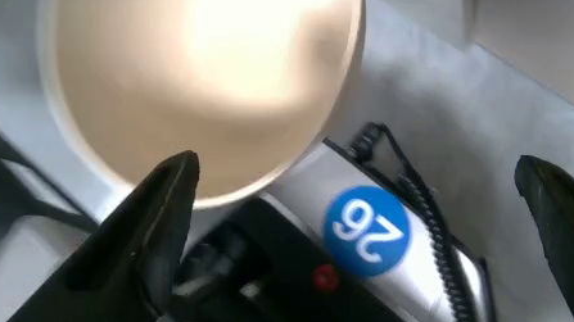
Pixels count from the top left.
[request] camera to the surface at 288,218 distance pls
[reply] 468 millimetres
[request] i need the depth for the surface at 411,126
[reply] 641 millimetres
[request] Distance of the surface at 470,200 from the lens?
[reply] 600 millimetres
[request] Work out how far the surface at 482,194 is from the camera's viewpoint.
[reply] 592 millimetres
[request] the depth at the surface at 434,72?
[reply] 623 millimetres
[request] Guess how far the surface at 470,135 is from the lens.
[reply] 600 millimetres
